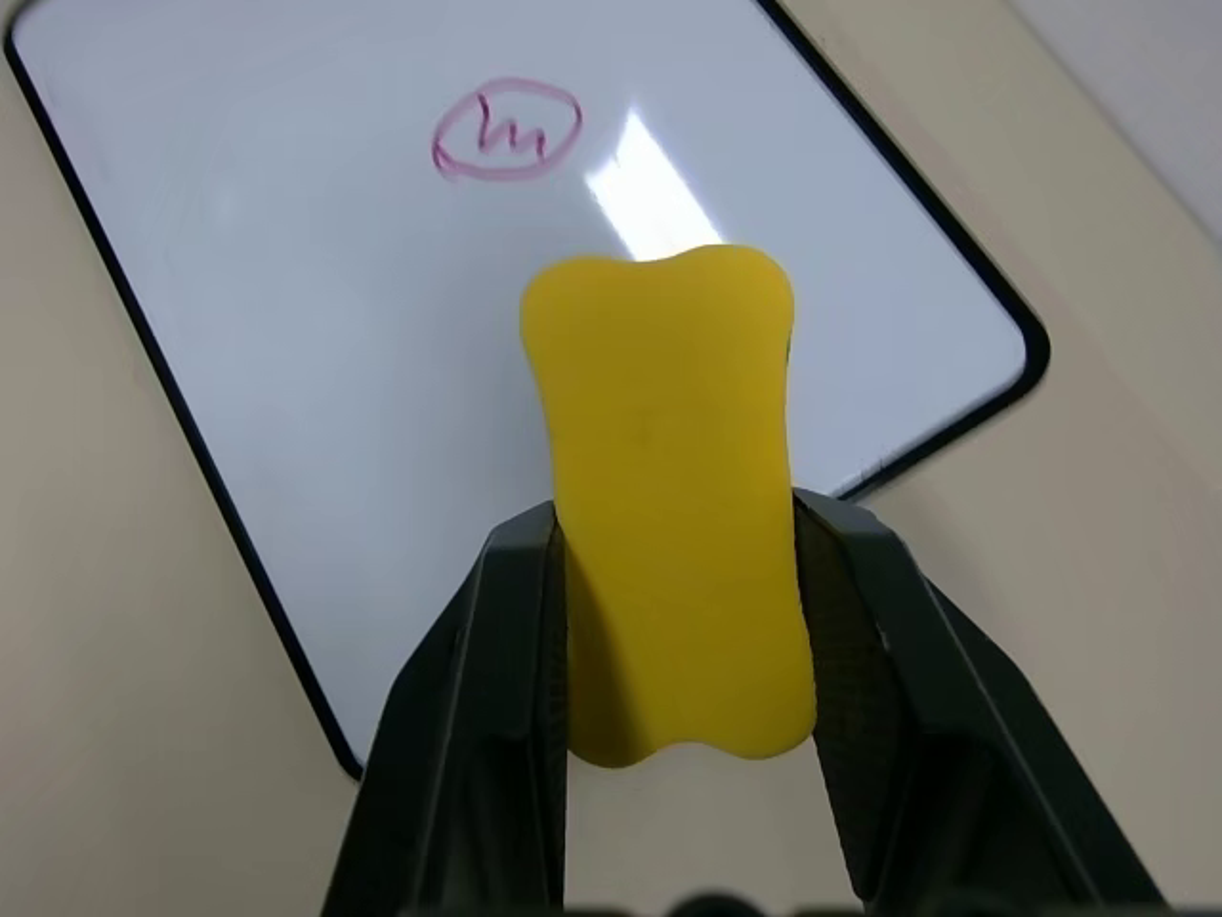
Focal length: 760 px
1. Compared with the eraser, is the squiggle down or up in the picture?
up
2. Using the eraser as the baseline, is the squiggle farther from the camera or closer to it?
farther
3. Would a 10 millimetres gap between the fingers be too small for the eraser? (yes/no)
Yes.
